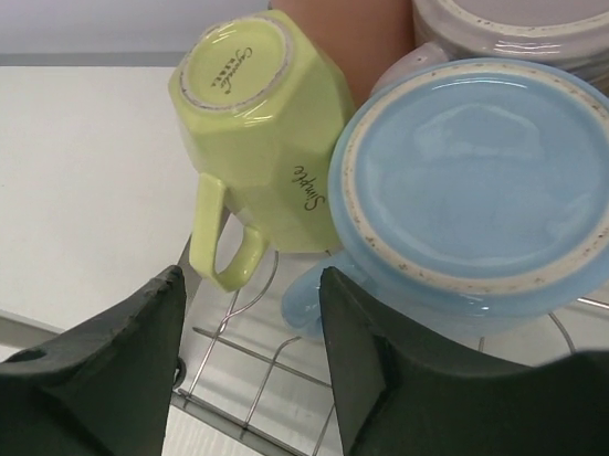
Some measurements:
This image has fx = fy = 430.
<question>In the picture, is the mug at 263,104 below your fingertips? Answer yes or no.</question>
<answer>No.</answer>
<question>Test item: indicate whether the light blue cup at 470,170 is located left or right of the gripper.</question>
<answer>right</answer>
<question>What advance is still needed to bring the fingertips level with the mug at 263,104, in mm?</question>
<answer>51</answer>
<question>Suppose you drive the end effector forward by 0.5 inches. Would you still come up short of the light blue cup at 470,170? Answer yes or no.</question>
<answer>Yes.</answer>
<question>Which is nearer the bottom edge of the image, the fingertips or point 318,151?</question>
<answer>The fingertips.</answer>
